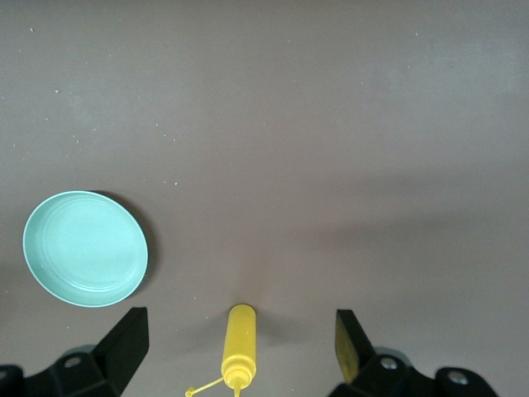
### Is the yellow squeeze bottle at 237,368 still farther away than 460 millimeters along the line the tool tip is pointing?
nope

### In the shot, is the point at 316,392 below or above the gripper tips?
below

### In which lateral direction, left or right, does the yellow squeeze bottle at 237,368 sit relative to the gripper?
left

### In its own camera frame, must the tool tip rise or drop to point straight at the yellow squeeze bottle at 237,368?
down

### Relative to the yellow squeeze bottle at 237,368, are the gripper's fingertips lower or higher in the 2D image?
higher

